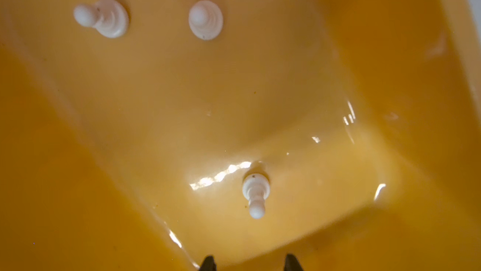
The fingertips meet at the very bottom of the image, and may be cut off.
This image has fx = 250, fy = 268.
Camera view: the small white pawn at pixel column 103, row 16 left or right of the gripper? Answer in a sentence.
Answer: With respect to the fingers, the small white pawn at pixel column 103, row 16 is located on the left.
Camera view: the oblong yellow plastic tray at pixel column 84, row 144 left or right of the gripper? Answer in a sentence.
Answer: With respect to the fingers, the oblong yellow plastic tray at pixel column 84, row 144 is located on the left.
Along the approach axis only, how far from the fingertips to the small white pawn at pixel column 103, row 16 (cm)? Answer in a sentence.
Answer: The along-axis distance from the fingertips to the small white pawn at pixel column 103, row 16 works out to 5.6 cm.
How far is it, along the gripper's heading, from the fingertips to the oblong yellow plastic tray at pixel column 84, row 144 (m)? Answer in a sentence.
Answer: Counting only the direction the gripper points, the oblong yellow plastic tray at pixel column 84, row 144 is ahead of the jaw tips by 0.055 m.
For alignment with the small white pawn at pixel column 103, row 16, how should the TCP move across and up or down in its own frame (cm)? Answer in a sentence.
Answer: To line the gripper up with the small white pawn at pixel column 103, row 16 in its own frame, it should move 6.1 cm to the left and 8.0 cm up.
